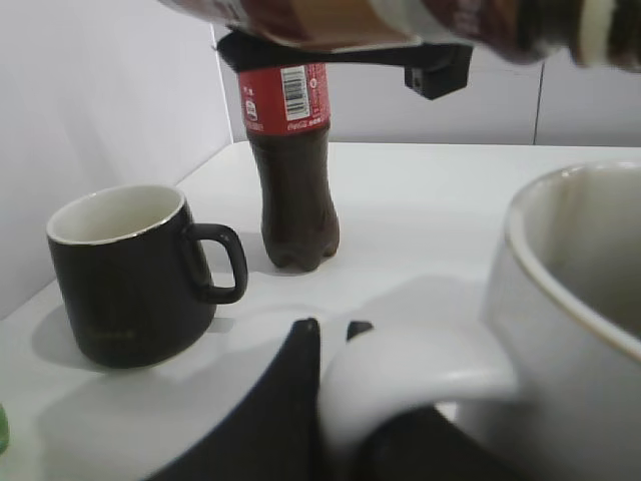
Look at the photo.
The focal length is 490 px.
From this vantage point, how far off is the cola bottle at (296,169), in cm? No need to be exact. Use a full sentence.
Along the camera's viewing axis, the cola bottle at (296,169) is 34 cm out.
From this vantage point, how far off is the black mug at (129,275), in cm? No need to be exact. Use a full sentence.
Along the camera's viewing axis, the black mug at (129,275) is 28 cm out.
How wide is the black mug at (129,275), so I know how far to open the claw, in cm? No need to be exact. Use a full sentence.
The black mug at (129,275) is approximately 11 cm in width.
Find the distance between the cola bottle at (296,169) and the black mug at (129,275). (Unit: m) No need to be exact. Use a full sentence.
Measured point to point, the cola bottle at (296,169) and the black mug at (129,275) are 0.13 m apart.
